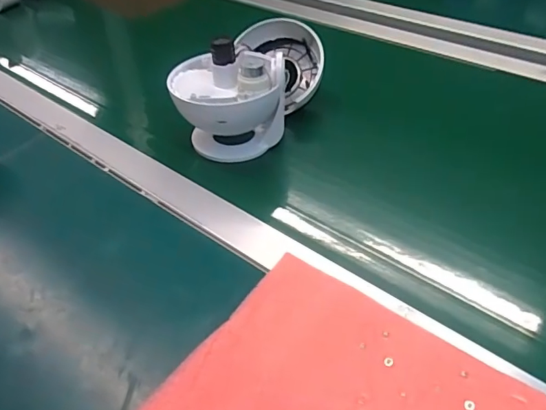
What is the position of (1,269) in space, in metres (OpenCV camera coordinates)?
(-0.234, 0.055, 0.414)

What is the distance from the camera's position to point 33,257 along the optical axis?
0.428m

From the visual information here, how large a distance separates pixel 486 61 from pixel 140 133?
117.4 centimetres

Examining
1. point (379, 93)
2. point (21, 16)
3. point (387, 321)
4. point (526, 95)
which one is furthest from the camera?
point (21, 16)

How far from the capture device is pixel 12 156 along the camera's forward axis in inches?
21.26

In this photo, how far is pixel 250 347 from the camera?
1.080 feet

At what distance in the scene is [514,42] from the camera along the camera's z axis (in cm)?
70.6

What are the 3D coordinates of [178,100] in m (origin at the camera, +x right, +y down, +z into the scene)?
(-0.093, -0.103, 0.476)

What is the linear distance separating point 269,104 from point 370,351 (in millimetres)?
264

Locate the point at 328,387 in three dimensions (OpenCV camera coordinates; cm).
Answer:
(3.5, 11.6, 30.6)

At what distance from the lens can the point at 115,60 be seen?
1.429 m

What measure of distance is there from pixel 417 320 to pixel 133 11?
1268 millimetres

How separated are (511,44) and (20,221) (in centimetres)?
68.4

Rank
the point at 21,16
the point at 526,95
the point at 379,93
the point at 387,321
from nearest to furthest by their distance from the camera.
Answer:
1. the point at 387,321
2. the point at 526,95
3. the point at 379,93
4. the point at 21,16

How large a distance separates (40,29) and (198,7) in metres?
0.509

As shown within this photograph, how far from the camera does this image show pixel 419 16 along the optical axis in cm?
84.2

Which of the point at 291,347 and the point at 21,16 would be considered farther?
the point at 21,16

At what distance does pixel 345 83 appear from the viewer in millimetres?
741

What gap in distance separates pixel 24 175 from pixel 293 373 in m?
0.370

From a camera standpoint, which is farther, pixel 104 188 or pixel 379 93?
pixel 379 93

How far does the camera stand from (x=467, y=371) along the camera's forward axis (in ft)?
1.006

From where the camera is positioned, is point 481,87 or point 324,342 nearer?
point 324,342

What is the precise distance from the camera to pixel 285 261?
38.2cm
